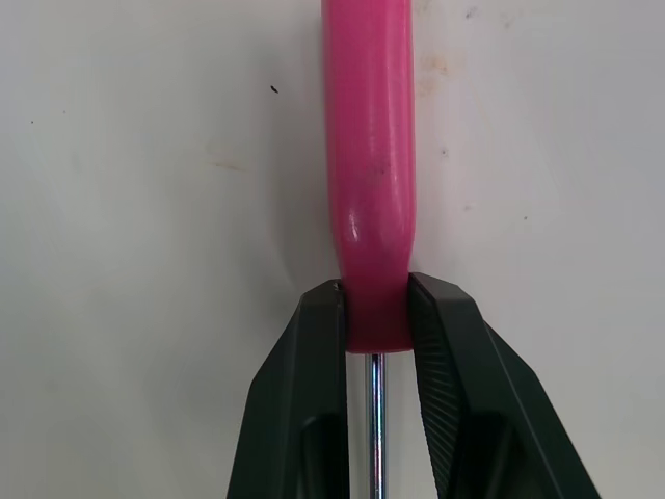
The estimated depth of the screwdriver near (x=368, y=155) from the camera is 8 centimetres.
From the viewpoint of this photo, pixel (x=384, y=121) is 8 centimetres away.
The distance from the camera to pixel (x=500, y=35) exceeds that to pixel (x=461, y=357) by 4 centimetres.
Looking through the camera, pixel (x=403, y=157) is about 8 centimetres away.
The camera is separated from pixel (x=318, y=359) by 7 centimetres.
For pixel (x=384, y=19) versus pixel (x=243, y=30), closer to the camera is pixel (x=384, y=19).
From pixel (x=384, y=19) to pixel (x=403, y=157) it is 3 centimetres.
